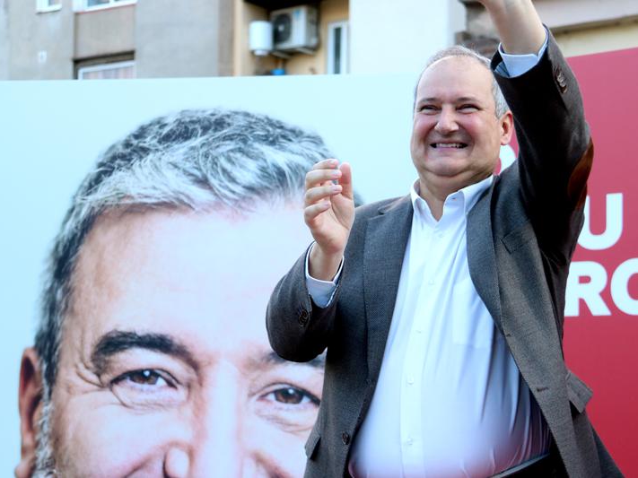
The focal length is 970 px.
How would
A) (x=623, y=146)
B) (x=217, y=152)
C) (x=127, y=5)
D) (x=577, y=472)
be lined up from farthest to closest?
1. (x=127, y=5)
2. (x=217, y=152)
3. (x=623, y=146)
4. (x=577, y=472)

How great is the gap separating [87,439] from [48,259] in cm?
69

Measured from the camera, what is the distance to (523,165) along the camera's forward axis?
1806 millimetres

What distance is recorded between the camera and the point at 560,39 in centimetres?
718

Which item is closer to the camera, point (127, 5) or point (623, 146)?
point (623, 146)

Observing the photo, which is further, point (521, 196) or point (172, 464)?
point (172, 464)

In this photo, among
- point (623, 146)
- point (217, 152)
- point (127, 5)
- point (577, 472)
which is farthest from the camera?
point (127, 5)

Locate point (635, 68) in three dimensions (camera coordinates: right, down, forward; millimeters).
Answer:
(983, -529, 2988)

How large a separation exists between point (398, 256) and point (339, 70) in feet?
25.6

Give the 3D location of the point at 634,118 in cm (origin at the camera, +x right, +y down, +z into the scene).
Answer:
(98, -37, 299)

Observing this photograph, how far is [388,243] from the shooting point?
6.51ft

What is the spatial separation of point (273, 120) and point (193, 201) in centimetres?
41

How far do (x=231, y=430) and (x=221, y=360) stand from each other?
24 centimetres

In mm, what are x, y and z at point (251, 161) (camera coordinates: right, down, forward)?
(-244, -280, 3506)

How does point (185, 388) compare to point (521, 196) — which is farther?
point (185, 388)

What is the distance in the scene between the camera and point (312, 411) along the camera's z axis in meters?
3.32

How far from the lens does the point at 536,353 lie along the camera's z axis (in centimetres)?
174

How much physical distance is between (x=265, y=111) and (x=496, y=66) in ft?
6.12

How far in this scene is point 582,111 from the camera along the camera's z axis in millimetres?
1746

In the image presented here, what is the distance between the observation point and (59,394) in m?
3.53

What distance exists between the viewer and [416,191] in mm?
2057

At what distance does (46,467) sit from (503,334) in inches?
91.1

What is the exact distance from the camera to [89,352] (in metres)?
3.49
